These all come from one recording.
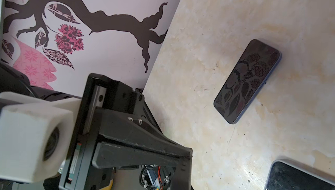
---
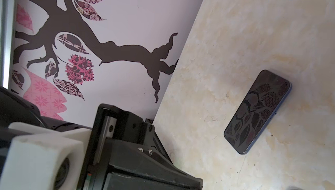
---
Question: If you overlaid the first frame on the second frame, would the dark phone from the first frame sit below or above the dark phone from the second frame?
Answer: Above

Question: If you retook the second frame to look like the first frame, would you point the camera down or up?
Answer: Down

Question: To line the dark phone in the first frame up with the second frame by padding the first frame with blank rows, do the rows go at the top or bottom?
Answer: Top

